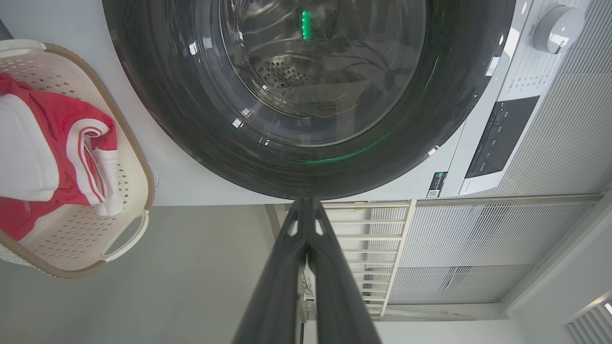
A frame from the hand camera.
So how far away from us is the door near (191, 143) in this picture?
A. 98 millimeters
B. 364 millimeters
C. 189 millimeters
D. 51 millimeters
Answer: B. 364 millimeters
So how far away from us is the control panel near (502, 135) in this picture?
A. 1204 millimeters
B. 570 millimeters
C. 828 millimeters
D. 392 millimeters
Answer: D. 392 millimeters
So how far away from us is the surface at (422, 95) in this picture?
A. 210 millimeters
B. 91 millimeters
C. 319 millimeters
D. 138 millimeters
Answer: C. 319 millimeters
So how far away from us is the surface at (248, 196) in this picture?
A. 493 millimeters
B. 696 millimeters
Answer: A. 493 millimeters
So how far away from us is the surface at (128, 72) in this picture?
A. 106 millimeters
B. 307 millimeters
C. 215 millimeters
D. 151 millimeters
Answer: B. 307 millimeters
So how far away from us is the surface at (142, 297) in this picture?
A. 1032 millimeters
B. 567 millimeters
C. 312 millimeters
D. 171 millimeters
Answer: B. 567 millimeters
